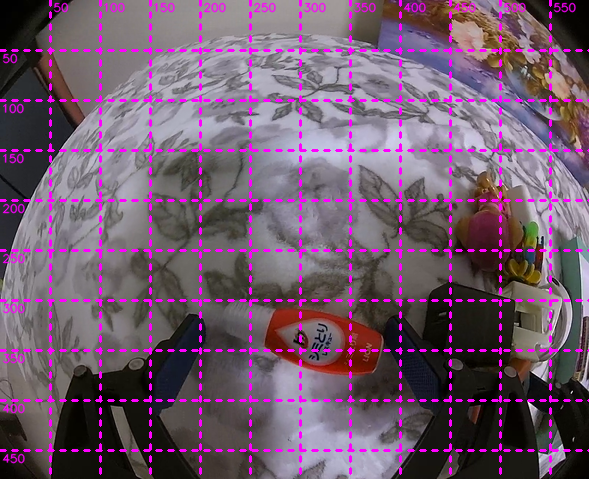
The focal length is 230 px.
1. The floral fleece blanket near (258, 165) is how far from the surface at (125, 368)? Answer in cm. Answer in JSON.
{"answer_cm": 13.8}
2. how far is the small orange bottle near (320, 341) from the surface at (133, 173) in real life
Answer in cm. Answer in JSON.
{"answer_cm": 19.8}
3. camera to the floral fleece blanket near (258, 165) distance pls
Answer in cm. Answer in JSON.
{"answer_cm": 14.4}
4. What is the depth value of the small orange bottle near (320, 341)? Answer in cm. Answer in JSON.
{"answer_cm": 9.1}
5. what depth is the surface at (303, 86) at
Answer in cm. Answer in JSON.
{"answer_cm": 18.5}
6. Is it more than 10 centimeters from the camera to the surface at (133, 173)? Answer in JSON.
{"answer": true}
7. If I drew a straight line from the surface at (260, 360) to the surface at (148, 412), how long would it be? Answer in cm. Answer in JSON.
{"answer_cm": 6.8}
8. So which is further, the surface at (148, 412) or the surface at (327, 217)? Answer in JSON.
{"answer": "surface at (327, 217)"}
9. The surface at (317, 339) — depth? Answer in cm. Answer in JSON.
{"answer_cm": 9.1}
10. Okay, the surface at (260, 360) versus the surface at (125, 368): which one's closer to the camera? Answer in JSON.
{"answer": "surface at (125, 368)"}
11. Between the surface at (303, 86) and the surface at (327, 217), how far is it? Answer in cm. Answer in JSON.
{"answer_cm": 15.9}
